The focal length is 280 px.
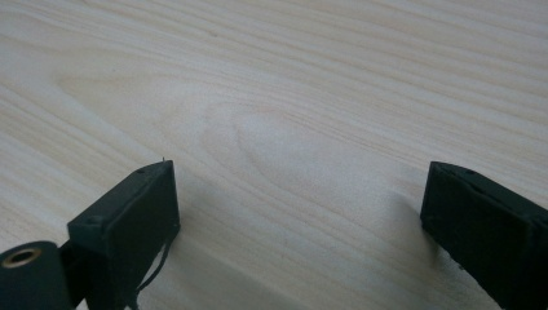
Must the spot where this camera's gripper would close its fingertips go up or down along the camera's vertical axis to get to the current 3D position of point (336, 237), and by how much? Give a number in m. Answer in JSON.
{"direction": "down", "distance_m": 0.022}

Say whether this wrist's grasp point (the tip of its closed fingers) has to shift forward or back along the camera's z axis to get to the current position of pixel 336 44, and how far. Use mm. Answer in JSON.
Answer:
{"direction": "forward", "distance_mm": 28}

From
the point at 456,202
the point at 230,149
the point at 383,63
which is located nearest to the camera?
the point at 456,202

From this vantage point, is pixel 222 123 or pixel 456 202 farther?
pixel 222 123

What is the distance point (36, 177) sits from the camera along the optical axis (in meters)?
0.108

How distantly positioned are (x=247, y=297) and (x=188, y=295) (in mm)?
19

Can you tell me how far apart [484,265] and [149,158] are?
11.2cm

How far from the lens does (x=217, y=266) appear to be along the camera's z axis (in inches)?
3.65

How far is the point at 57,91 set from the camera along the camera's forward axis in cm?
12.8

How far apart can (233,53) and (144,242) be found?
3.95 inches

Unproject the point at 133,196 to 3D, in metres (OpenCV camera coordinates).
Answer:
(-0.032, 0.010, 0.065)

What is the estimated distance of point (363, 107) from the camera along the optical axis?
12.2 centimetres

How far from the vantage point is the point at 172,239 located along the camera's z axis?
96 mm

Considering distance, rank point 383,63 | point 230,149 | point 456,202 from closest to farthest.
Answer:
point 456,202, point 230,149, point 383,63

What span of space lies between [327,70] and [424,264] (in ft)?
0.292

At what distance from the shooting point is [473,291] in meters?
0.089

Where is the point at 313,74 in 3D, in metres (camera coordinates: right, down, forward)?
(0.019, -0.038, 0.131)

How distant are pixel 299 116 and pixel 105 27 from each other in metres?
0.116

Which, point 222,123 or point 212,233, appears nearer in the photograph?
point 212,233

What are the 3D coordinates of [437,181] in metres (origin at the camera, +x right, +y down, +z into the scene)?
(0.046, 0.008, 0.078)

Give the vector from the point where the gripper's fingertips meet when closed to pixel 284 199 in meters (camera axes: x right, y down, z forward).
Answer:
(-0.005, 0.010, -0.009)

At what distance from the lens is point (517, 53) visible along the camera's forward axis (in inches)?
5.36

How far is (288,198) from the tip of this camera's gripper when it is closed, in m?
0.013

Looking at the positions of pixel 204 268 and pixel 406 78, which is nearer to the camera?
pixel 204 268

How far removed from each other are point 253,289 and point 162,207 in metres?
0.040

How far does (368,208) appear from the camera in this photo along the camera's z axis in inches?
3.99

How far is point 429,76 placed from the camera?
0.130 meters
